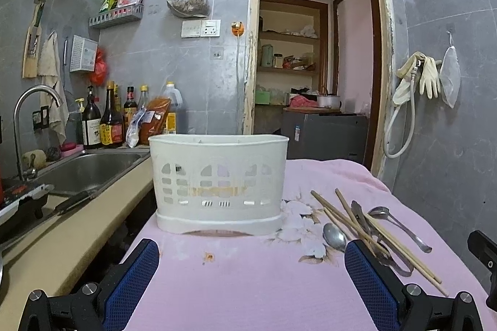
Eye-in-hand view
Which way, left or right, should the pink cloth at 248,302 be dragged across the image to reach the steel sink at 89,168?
left

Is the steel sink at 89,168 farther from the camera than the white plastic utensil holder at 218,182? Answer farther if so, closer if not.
farther

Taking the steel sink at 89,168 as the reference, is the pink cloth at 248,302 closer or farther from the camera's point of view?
closer

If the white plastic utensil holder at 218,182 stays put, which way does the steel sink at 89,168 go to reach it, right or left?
right

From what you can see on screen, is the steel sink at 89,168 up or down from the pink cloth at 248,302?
up

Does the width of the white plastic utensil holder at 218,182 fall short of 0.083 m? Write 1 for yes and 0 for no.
0

